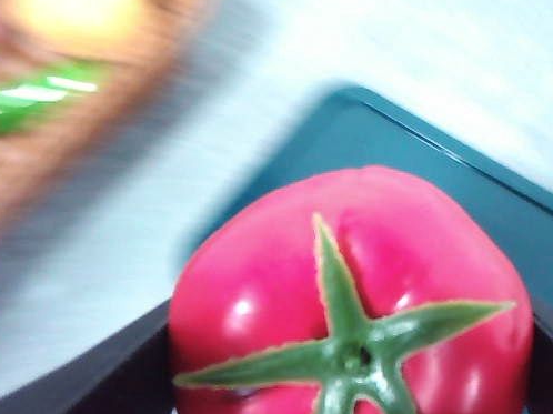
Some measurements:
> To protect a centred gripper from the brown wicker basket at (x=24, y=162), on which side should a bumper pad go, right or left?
left
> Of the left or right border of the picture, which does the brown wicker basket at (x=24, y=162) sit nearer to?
left
